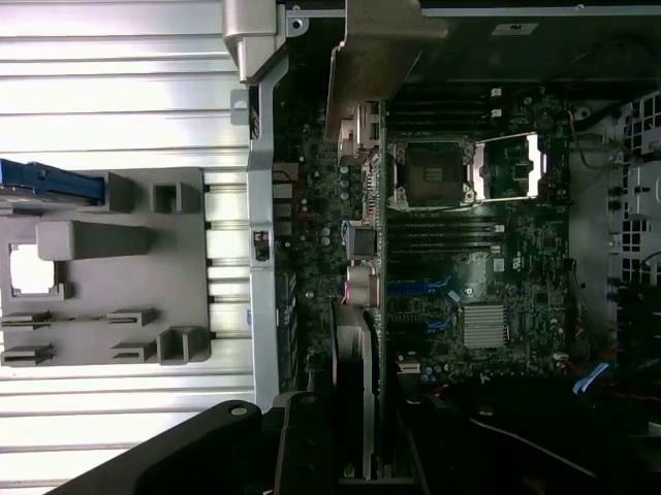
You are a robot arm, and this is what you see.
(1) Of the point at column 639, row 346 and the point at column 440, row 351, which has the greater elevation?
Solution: the point at column 639, row 346
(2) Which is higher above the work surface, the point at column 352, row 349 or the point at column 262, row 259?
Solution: the point at column 352, row 349
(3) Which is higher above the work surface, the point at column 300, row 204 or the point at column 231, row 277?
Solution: the point at column 300, row 204
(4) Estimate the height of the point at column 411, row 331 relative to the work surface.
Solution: 1.6 centimeters
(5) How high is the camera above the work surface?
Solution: 43.5 centimeters
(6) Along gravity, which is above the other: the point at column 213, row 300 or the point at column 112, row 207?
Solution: the point at column 112, row 207
